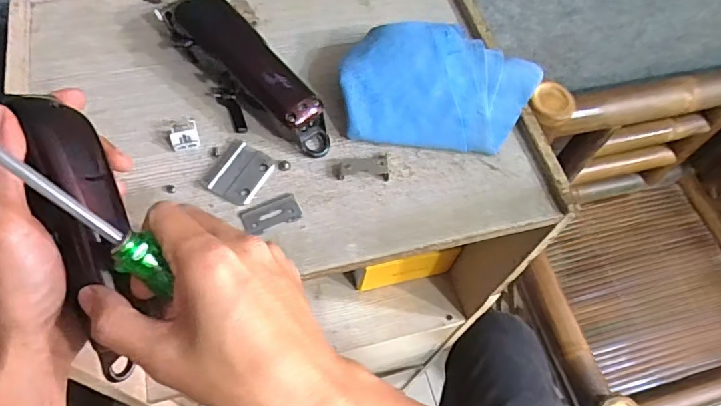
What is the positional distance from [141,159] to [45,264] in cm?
12.9

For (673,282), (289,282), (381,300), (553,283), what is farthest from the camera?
(673,282)

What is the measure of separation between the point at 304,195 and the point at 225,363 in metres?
0.16

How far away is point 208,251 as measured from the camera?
256mm

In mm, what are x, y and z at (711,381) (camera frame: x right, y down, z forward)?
(648, 329, 947)

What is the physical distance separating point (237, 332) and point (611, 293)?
3.145 feet

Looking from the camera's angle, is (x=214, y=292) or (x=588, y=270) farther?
(x=588, y=270)

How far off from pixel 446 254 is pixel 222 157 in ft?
0.98

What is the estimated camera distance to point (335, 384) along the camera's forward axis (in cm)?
26.6

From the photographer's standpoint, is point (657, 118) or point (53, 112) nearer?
point (53, 112)

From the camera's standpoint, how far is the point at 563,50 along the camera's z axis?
2.454 feet

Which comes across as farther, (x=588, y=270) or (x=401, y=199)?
(x=588, y=270)

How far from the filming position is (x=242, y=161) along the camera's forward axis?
1.255 feet

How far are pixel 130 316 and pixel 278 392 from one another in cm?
8.5

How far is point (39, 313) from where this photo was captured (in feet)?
0.88

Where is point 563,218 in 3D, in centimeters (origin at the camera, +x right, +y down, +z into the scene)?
(15.3, 1.2, 38.8)

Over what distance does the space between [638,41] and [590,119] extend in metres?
0.13

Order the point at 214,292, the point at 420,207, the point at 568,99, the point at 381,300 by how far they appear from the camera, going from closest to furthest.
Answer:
the point at 214,292
the point at 420,207
the point at 381,300
the point at 568,99

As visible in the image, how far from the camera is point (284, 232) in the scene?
1.190 feet

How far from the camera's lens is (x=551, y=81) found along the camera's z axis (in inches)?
30.94

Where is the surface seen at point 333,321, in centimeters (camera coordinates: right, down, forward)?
(-3.2, 14.2, 61.4)

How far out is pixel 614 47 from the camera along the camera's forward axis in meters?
0.77

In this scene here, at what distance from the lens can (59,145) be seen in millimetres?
287
